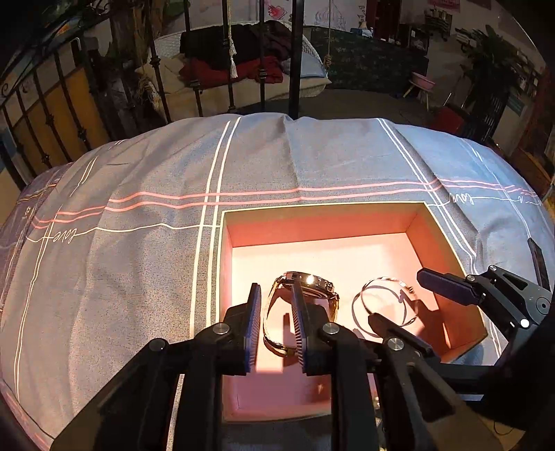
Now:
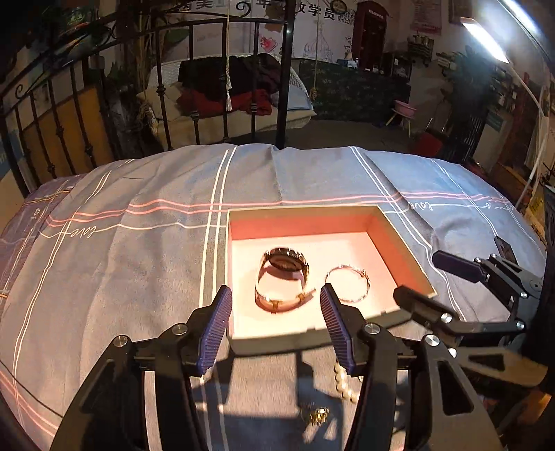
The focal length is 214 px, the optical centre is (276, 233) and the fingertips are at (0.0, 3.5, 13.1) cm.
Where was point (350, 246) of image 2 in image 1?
[386, 253]
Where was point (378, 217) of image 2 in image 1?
[424, 218]
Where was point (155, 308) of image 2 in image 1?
[136, 342]
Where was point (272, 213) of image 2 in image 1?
[287, 212]
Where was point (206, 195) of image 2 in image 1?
[201, 181]
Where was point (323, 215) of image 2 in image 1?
[354, 214]
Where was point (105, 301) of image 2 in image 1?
[85, 329]
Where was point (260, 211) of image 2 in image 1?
[272, 210]
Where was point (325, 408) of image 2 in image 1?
out of view
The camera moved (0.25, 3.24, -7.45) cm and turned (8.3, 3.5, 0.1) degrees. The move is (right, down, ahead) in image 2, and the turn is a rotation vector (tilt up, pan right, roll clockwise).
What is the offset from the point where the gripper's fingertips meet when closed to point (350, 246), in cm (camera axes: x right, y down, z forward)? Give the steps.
Match in image 1: (386, 253)
Lens distortion: large, but it has little effect on this depth
Corrected for the turn = (386, 253) rotated by (-8.3, -3.5, -0.1) degrees = (372, 284)
Parallax in y = 284 - 246 = 38 px
Pixels from centre = 284 - 233 = 51 px
Depth = (focal length * move down - pixels from centre * move ahead) / parallax = (214 * 3.24 - 51 * (-7.45)) / 38 = (693.36 - (-379.95)) / 38 = 1073.31 / 38 = 28.2 cm
Right of the camera: about 10.1 cm
Down from the camera: about 1.8 cm
Offset = (right, down, depth) - fingertips = (10.1, 1.8, 28.2) - (0.0, 3.5, 13.1) = (10.1, -1.7, 15.1) cm
Between the fingers? no
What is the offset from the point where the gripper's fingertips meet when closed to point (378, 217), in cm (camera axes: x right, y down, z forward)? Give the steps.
Match in image 1: (424, 218)
Lens distortion: large, but it has little effect on this depth
Corrected for the turn = (424, 218) rotated by (-8.3, -3.5, -0.1) degrees = (405, 249)
Parallax in y = 249 - 217 = 32 px
Pixels from centre = 249 - 233 = 16 px
Depth = (focal length * move down - pixels from centre * move ahead) / parallax = (214 * 3.24 - 16 * (-7.45)) / 32 = (693.36 - (-119.2)) / 32 = 812.56 / 32 = 25.4 cm
Right of the camera: about 13.1 cm
Down from the camera: about -2.1 cm
Offset = (right, down, depth) - fingertips = (13.1, -2.1, 25.4) - (0.0, 3.5, 13.1) = (13.1, -5.6, 12.3) cm
Between the fingers? no
